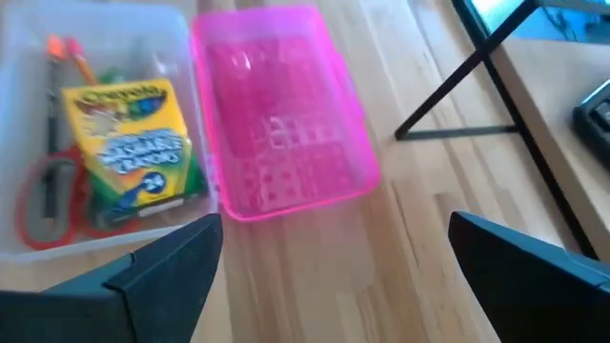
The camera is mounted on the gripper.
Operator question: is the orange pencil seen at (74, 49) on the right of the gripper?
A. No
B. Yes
A
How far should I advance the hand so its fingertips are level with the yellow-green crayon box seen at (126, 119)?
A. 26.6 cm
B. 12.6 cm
B
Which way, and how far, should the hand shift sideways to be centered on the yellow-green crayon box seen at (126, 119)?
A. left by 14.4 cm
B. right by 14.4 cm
A
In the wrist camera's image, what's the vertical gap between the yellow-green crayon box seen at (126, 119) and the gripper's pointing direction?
up by 1.4 cm
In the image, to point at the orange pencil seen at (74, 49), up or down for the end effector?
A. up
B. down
A
